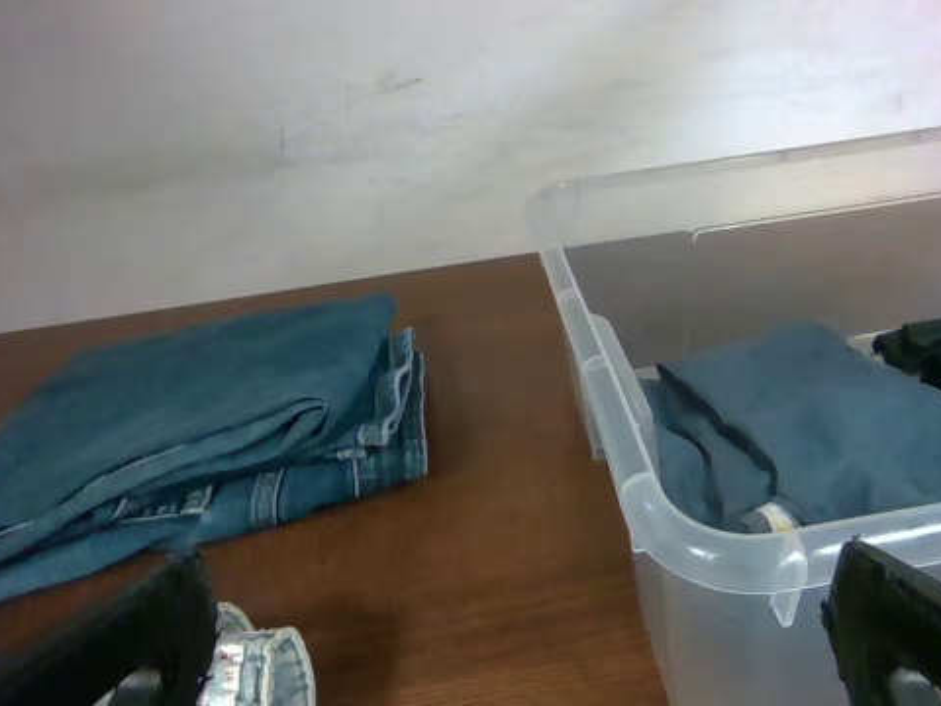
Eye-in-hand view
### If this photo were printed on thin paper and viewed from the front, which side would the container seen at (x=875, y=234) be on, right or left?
right

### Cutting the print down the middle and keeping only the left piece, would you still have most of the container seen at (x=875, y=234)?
no

